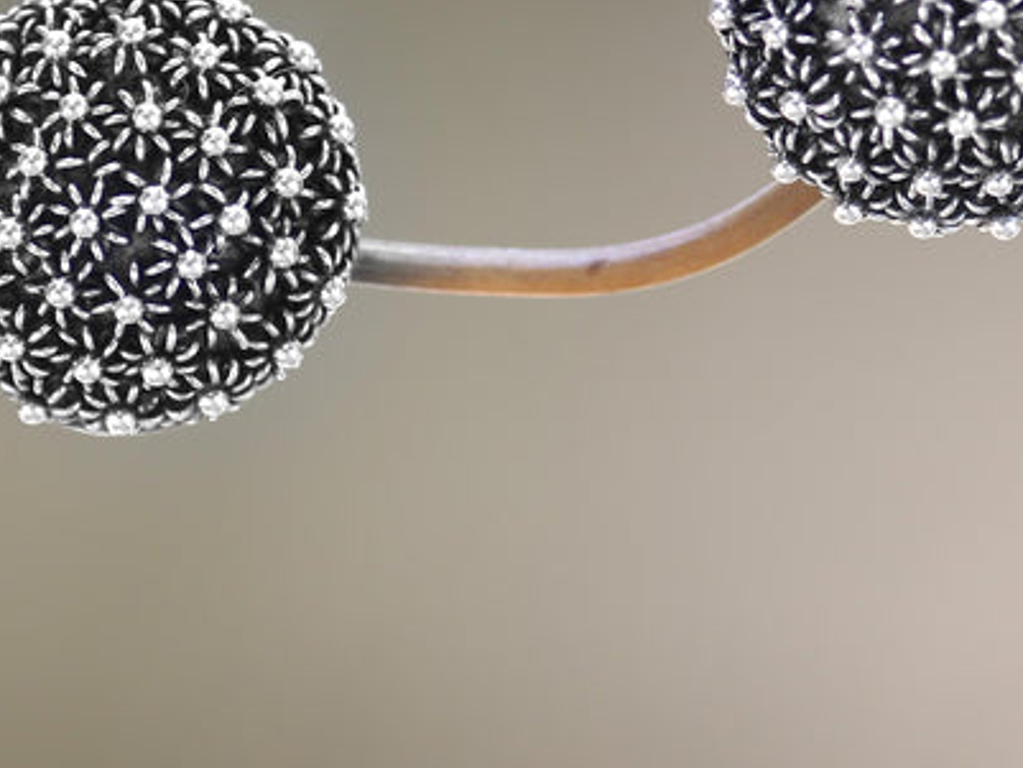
Input: Distance between pixel (95, 149) and the brown twig seen at (590, 261) please
Report lengths in inches. Digits only.
Output: 0.7
Input: the depth at pixel (24, 121) (inches)? Digits only.
Output: 3.4
Input: I'd like the distance from the camera to the brown twig seen at (590, 261). Report lengths in inches. Digits only.
Output: 3.6
Input: Give me the range from the camera to pixel (996, 70). Report lengths in inches. Digits only.
Output: 3.2
Input: is the camera less than 1.5in away from pixel (95, 149)
Reply YES or NO.
Output: NO
